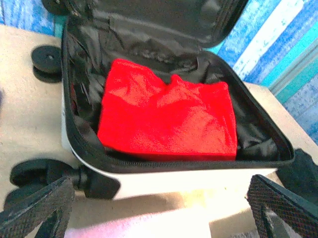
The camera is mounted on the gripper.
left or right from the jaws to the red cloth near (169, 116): right
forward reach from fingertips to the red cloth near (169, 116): 22.7 cm
